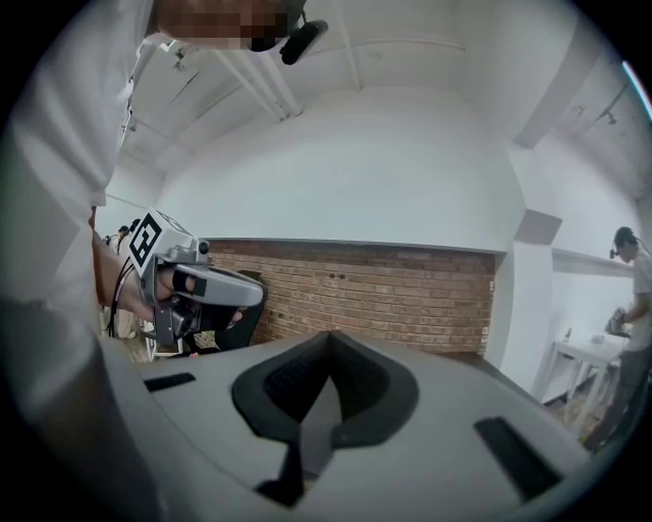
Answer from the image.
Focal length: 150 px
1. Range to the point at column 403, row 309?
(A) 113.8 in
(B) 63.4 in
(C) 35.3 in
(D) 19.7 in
C
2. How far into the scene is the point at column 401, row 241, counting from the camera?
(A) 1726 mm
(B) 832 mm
B
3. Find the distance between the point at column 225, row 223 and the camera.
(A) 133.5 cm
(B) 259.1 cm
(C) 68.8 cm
A
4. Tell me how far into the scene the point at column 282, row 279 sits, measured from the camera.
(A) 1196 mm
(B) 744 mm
A
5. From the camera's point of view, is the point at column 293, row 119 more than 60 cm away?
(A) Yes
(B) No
A
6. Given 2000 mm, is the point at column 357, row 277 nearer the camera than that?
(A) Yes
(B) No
A
